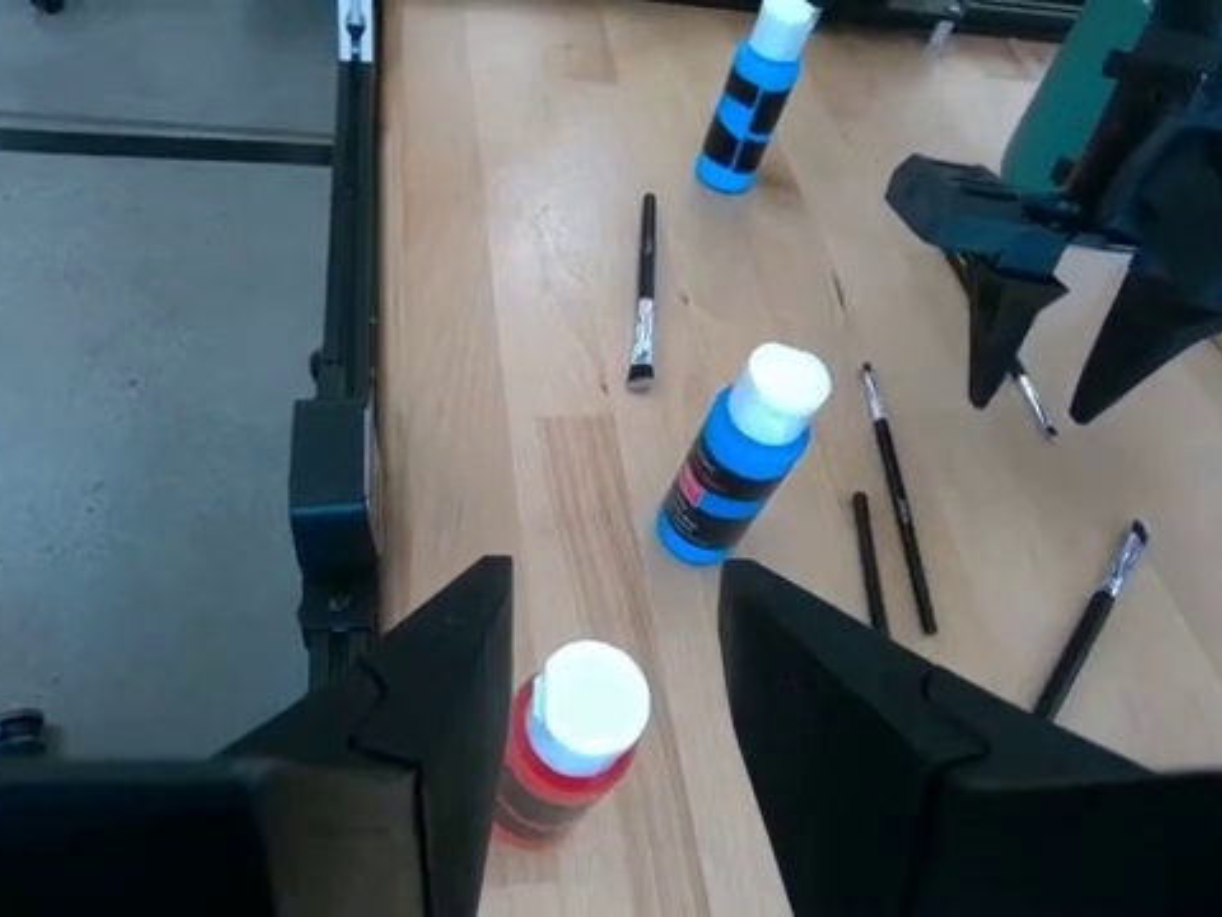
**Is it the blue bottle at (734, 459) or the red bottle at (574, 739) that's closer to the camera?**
The red bottle

